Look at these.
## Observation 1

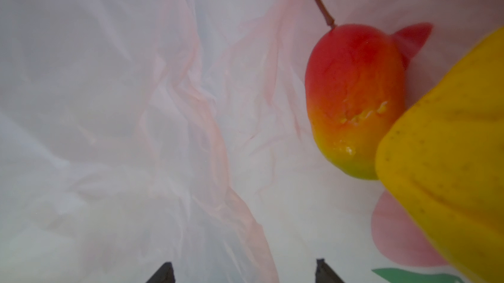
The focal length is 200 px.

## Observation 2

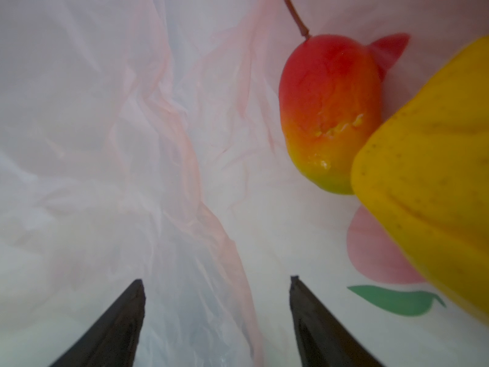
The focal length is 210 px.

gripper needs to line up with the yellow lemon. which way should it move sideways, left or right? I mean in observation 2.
right

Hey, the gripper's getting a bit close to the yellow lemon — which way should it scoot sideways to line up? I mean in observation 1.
right

